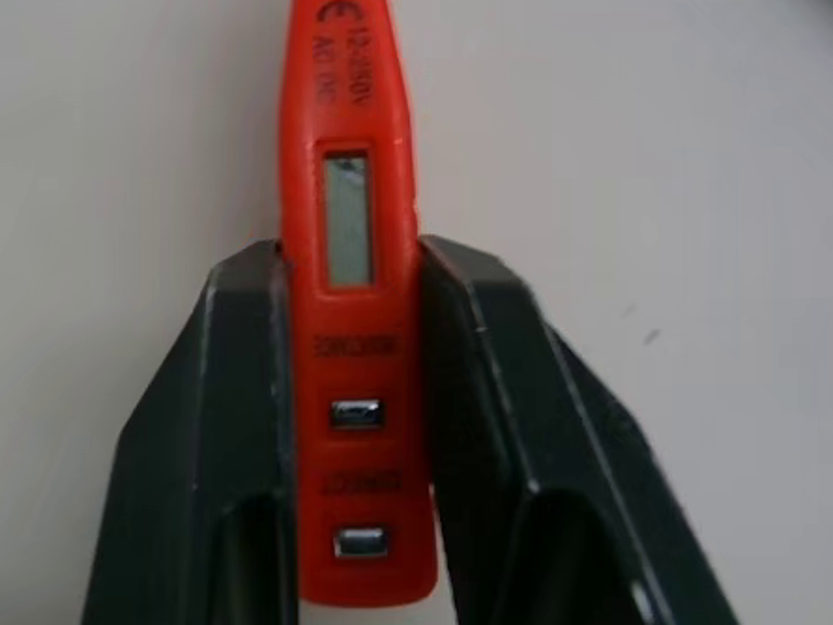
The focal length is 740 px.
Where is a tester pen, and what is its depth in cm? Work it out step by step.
Location: (350, 100)
Endpoints: (282, 216), (417, 209)
Apparent span = √((417 - 282)² + (216 - 209)²) = 135 px
Real span ≈ 1.6 cm
Distance from the camera = focal length · real span / apparent span = 740 · 1.6 / 135 = 8.8 cm
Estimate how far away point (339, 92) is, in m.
0.089
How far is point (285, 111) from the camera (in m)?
0.091
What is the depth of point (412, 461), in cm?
8.1
